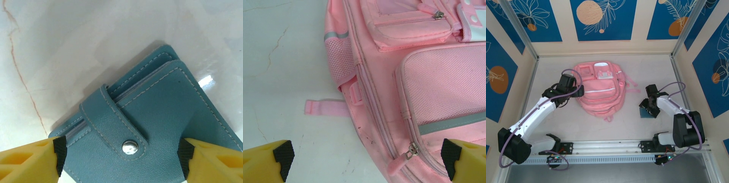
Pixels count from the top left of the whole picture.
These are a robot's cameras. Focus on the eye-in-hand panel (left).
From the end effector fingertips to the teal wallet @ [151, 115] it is 2.7 cm.
